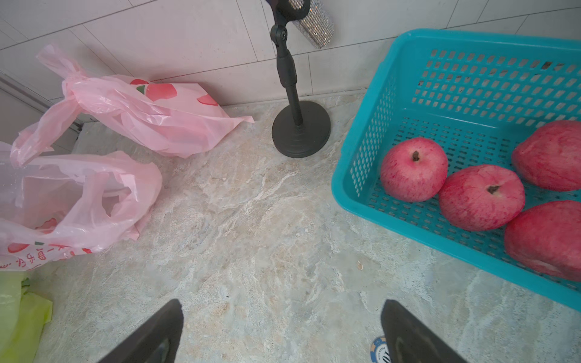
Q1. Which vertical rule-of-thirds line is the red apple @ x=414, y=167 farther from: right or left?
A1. Left

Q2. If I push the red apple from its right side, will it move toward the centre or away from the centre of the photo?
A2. Toward the centre

